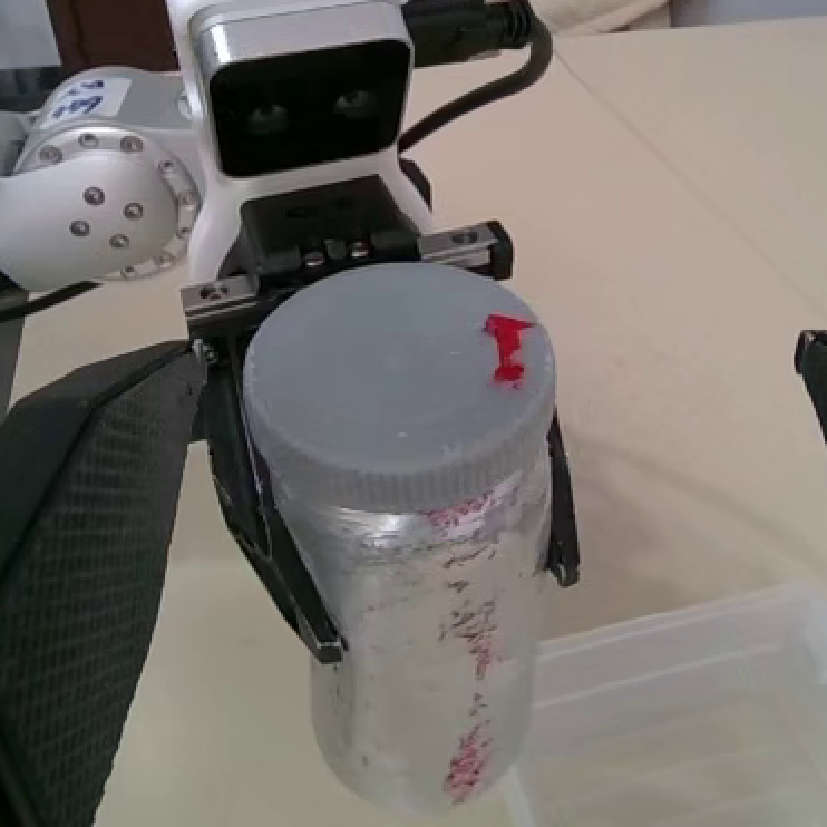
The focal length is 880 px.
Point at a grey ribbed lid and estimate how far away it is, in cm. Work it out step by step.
Pixel: (377, 404)
Opposite edges: (246, 387), (553, 387)
Span in the image = 553 − 246 = 307 px
True span ≈ 4.2 cm
Distance = focal length × true span / span in the image = 880 × 4.2 / 307 = 12.0 cm
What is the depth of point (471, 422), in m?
0.12
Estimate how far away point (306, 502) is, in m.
0.12
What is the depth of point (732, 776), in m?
0.25
